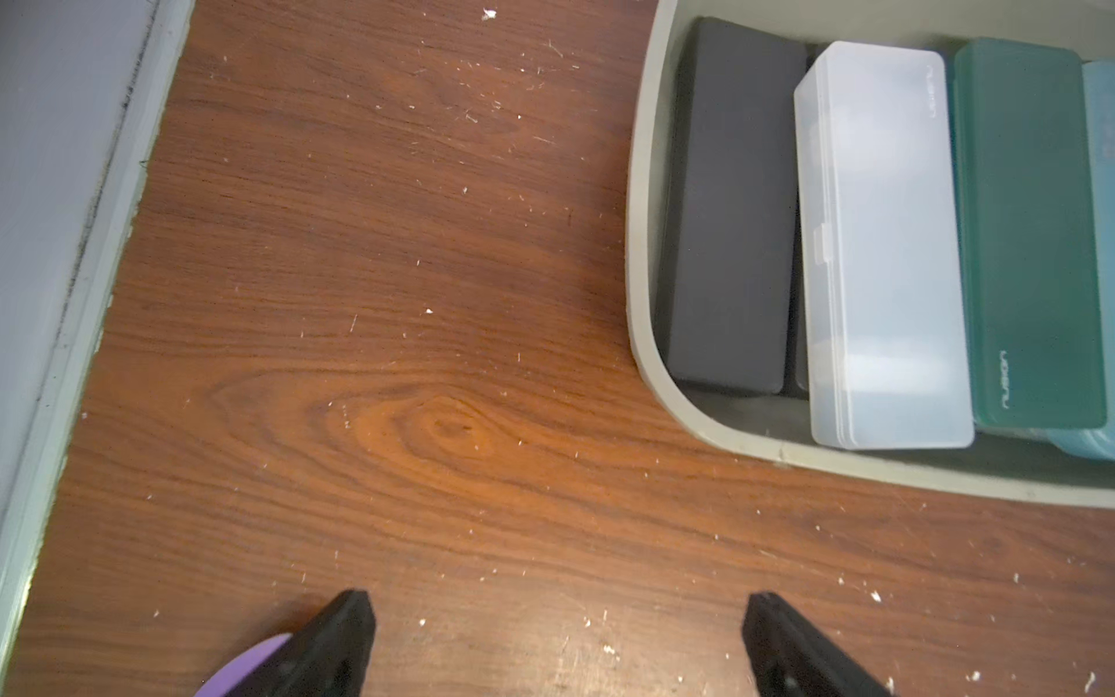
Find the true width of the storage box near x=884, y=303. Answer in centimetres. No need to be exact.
8 centimetres
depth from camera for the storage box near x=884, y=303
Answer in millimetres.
203 millimetres
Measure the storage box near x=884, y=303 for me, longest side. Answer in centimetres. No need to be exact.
21 centimetres
